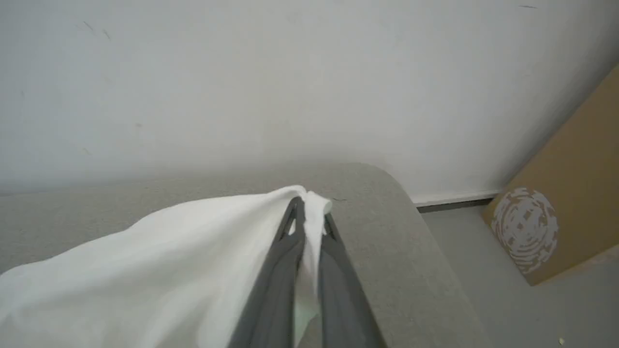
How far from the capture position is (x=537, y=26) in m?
0.38

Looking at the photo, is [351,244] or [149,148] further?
[149,148]

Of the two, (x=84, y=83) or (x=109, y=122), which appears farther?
(x=109, y=122)

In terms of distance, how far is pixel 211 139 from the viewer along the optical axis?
0.46 metres

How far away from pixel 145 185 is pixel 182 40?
0.745 ft

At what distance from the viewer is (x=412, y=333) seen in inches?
9.60

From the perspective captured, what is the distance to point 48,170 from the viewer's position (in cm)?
46.2

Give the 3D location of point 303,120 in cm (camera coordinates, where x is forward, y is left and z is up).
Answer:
(45.8, 0.8, 10.3)

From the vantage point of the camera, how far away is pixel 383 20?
34.3 cm

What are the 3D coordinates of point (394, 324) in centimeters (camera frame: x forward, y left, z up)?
(24.8, -9.2, -15.9)

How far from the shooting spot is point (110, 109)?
38.8 centimetres

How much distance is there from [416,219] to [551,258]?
19.47 inches

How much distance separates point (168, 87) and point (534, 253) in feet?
2.98

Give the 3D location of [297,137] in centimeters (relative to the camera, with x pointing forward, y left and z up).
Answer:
(48.7, 2.2, 7.5)

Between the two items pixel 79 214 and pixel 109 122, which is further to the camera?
pixel 109 122

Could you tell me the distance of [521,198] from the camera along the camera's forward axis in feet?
2.04

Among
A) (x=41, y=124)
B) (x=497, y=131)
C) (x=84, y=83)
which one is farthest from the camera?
(x=497, y=131)

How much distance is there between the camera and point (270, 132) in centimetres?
46.9

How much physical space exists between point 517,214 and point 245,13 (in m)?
0.80

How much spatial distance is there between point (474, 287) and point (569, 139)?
0.41m

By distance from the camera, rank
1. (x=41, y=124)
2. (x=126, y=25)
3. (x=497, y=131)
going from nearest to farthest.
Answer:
(x=126, y=25) → (x=41, y=124) → (x=497, y=131)

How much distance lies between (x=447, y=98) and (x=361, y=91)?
0.18 metres

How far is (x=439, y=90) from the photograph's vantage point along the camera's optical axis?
44.6 cm
